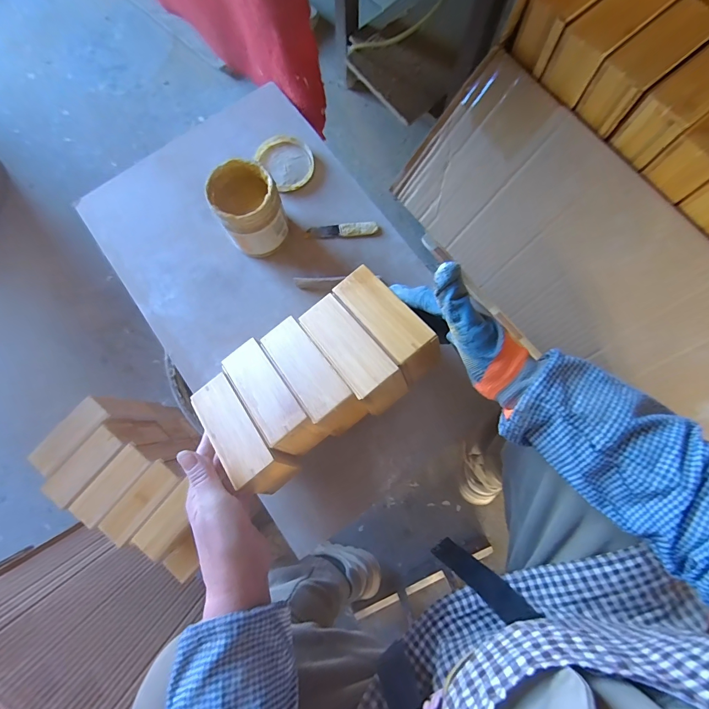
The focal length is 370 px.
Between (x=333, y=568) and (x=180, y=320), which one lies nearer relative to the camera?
(x=180, y=320)

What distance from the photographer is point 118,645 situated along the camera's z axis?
547 mm

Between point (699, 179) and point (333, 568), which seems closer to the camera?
point (699, 179)

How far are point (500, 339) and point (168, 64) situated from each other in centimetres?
127.9

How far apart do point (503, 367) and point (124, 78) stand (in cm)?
133.6

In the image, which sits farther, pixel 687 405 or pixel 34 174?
pixel 34 174

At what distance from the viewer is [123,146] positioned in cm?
101.6

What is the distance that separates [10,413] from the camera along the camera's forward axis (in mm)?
918

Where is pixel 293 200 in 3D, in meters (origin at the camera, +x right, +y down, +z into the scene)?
(-0.089, -0.224, 0.540)

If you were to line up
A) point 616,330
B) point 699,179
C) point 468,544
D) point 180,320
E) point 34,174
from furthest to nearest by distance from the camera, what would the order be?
point 34,174 → point 468,544 → point 180,320 → point 616,330 → point 699,179

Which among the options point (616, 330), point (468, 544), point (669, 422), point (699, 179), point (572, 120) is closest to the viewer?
point (669, 422)

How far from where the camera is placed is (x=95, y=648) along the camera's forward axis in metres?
0.532

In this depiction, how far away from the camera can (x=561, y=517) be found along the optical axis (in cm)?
39.1

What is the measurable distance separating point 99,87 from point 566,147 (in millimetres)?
1283

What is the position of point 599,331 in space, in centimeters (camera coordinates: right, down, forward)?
(30.8, -2.9, 46.7)

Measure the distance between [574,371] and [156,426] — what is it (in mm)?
709

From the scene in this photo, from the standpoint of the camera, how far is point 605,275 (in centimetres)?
44.3

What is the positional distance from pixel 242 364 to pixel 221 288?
0.159 m

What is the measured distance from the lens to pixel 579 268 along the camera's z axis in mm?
453

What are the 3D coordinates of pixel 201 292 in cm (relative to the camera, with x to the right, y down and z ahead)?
(-21.5, -8.8, 52.1)

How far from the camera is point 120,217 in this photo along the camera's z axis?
0.546 m

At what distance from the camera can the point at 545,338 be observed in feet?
1.646

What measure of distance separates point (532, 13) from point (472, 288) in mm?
304
